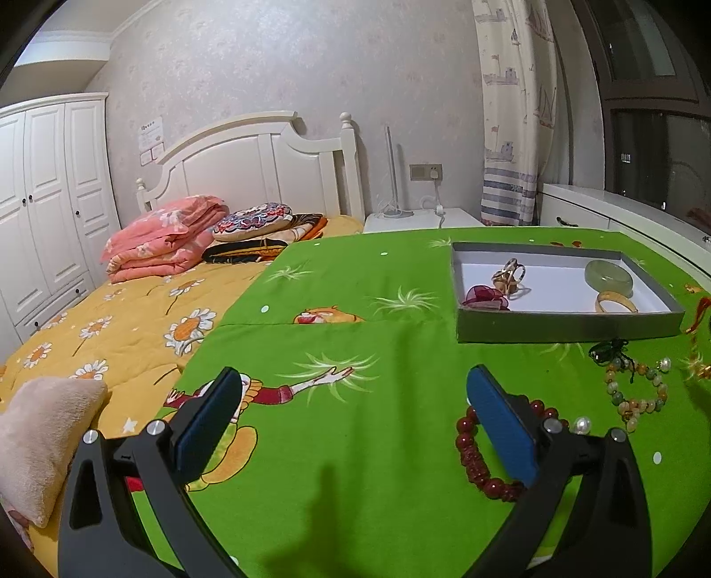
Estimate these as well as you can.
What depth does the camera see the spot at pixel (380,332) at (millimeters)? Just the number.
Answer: 249
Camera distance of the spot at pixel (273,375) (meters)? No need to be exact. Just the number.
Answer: 0.21
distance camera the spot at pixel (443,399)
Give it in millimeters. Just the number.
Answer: 172
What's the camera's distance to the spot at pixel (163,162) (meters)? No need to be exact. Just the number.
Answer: 1.33
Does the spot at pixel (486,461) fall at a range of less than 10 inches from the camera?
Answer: Yep.
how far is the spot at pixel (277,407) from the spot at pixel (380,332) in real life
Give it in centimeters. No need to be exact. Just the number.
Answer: 11
